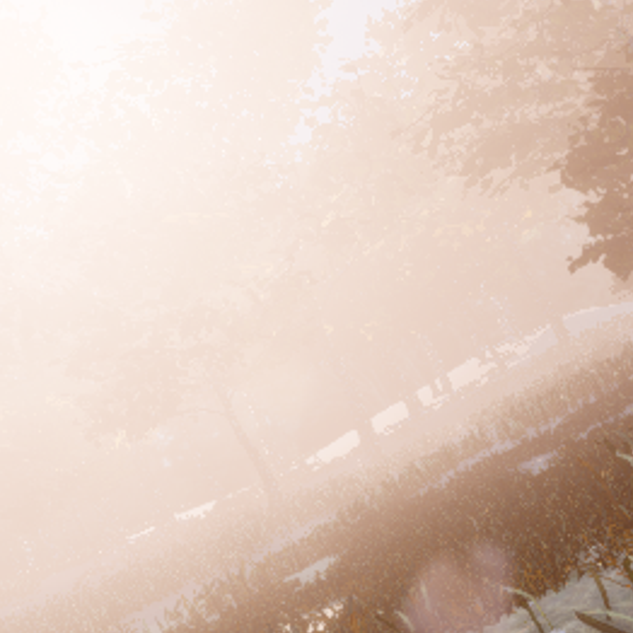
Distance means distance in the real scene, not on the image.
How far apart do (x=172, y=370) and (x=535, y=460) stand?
29684 millimetres

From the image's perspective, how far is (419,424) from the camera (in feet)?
227

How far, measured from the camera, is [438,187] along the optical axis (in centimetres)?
5819

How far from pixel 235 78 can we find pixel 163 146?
6673mm

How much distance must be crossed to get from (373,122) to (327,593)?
4053 cm

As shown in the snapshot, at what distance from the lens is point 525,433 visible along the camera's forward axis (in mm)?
29651

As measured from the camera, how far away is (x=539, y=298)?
72.6 meters

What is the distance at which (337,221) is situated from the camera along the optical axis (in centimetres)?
5133

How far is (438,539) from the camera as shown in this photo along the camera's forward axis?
1430cm

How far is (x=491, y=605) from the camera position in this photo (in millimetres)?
9047

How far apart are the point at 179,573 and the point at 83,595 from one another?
8.05 metres

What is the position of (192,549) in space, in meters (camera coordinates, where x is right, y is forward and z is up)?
(-7.25, 43.57, -13.75)

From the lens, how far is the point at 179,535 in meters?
58.2

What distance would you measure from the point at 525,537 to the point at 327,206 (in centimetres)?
4468

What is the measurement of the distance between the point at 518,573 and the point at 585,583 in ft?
3.04

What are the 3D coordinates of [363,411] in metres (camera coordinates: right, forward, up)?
(3.62, 57.98, -7.57)

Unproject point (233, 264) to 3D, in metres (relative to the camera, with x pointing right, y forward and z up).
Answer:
(-5.66, 55.90, 2.97)

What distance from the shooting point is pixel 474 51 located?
42.9 m
